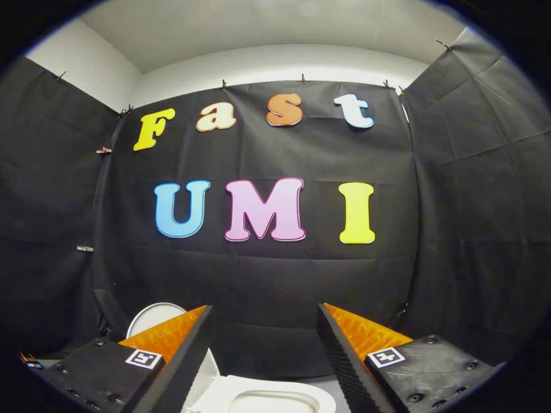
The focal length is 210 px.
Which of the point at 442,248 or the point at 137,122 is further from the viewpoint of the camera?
the point at 137,122

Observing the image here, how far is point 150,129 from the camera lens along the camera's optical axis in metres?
1.159

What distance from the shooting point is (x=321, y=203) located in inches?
35.87

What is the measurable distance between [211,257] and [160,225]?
13.46 inches

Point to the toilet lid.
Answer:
(153, 314)

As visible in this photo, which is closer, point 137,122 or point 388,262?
point 388,262

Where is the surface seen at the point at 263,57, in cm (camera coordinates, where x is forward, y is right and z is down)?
(154.1, -10.1, -160.5)

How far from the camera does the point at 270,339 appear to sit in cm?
79.4

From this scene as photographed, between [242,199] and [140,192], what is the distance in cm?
62.4

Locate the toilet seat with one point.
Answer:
(270,407)

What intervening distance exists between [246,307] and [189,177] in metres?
0.775

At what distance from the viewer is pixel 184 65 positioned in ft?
5.432

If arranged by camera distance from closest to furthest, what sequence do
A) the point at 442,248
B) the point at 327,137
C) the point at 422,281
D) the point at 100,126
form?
1. the point at 442,248
2. the point at 422,281
3. the point at 327,137
4. the point at 100,126

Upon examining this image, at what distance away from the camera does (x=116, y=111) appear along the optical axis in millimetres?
1355

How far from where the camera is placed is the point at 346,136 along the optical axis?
38.19 inches

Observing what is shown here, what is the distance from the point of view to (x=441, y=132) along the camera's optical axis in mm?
691

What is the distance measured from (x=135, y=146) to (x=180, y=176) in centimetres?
52.1

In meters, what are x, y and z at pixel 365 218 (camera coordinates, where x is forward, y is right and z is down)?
(0.873, 0.389, 0.054)

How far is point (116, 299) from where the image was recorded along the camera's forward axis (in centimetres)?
93.6
